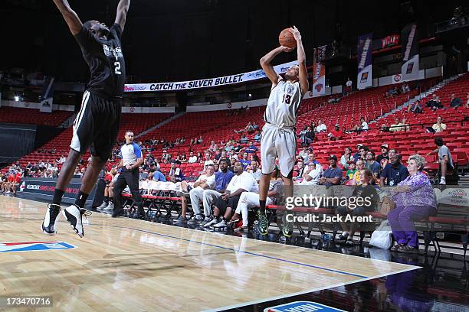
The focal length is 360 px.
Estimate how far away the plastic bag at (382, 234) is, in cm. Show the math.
Edge pixels: (385, 219), (385, 249)
Real size ≈ 35.5 cm
Size in the image = 249 - 219 = 30 px
Depth = focal length * real size / size in the image = 360 * 35.5 / 30 = 426.0 cm
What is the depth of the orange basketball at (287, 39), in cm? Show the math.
Edge pixels: (288, 28), (288, 47)
Real size ≈ 20.9 cm
Size in the image = 47 - 28 = 19 px
Depth = focal length * real size / size in the image = 360 * 20.9 / 19 = 396.0 cm
